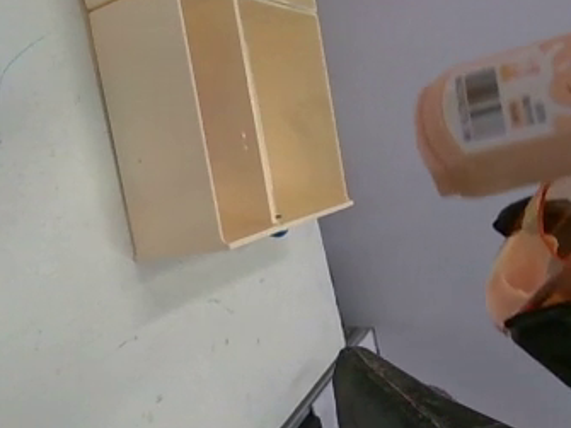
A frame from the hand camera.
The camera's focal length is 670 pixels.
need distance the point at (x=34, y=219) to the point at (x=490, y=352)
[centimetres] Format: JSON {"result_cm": 56.1}
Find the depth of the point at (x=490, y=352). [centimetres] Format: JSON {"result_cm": 76.7}
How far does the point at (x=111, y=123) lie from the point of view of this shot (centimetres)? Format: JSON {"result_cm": 43.7}
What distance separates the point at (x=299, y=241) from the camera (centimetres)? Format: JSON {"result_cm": 68.3}
